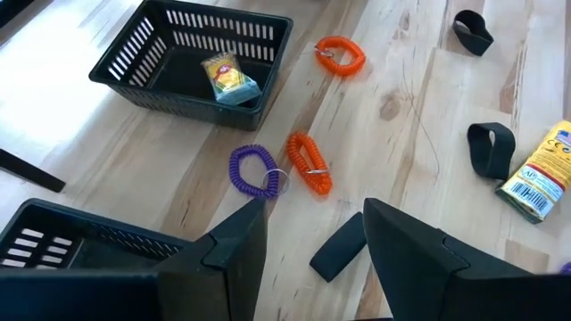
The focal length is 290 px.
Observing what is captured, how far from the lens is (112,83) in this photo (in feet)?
0.79

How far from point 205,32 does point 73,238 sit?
0.743ft

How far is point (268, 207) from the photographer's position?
24.6 centimetres

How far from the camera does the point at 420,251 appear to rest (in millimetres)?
68

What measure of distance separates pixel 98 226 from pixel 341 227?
175 mm

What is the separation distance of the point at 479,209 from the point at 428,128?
0.273 ft

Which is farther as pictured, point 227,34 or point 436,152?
point 227,34

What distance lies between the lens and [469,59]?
0.31 m

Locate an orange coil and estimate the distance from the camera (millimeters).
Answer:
(307, 165), 252 millimeters

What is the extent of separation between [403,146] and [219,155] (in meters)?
0.17

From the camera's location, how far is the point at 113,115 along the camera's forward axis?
293 millimetres

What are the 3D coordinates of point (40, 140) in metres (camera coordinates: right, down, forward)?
(-0.244, -0.022, 0.283)

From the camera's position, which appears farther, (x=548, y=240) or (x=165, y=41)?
(x=165, y=41)

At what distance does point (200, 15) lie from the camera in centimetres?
28.8

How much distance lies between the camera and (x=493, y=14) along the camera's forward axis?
1.114 feet

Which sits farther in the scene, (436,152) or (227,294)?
(436,152)

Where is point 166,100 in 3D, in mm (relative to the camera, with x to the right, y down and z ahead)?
(-103, -53, 246)

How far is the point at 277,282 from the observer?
0.22 m
